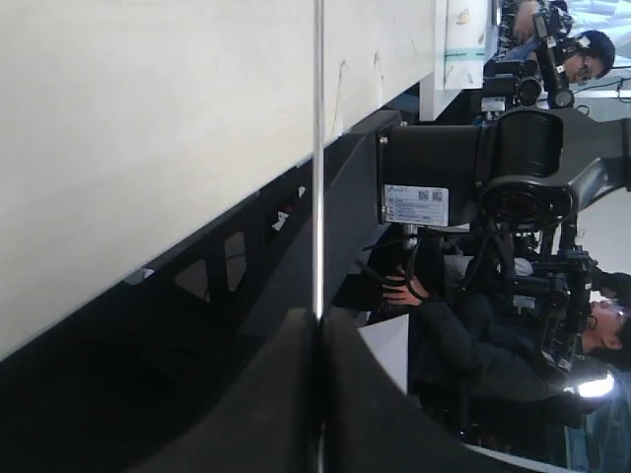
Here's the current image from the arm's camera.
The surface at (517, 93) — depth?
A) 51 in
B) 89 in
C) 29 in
A) 51 in

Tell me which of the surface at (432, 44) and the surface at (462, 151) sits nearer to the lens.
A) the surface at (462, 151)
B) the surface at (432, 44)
A) the surface at (462, 151)

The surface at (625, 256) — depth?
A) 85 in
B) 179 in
A) 85 in

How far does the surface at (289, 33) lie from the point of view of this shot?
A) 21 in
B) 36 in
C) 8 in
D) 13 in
D) 13 in

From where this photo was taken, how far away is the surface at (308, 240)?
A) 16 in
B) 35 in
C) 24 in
A) 16 in

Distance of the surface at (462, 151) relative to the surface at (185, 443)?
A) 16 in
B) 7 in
A) 16 in

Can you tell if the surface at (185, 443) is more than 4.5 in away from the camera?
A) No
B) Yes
A) No

